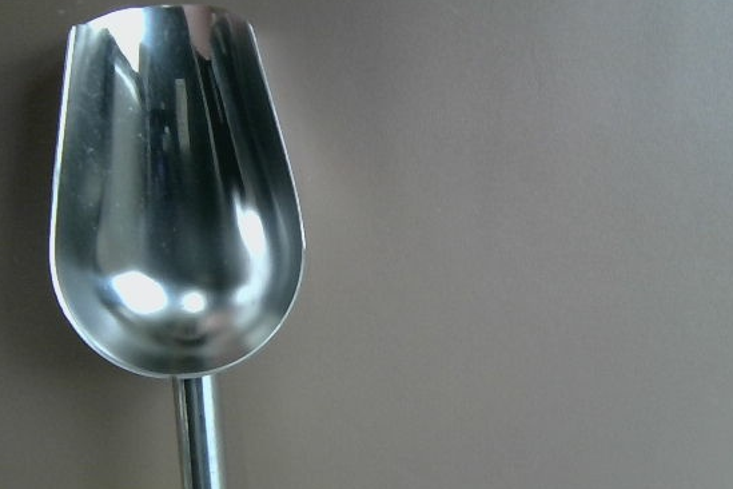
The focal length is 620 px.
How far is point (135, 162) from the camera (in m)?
0.25
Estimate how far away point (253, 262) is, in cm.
26.4
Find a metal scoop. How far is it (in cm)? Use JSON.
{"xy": [179, 243], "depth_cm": 26.4}
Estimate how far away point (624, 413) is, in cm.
31.3
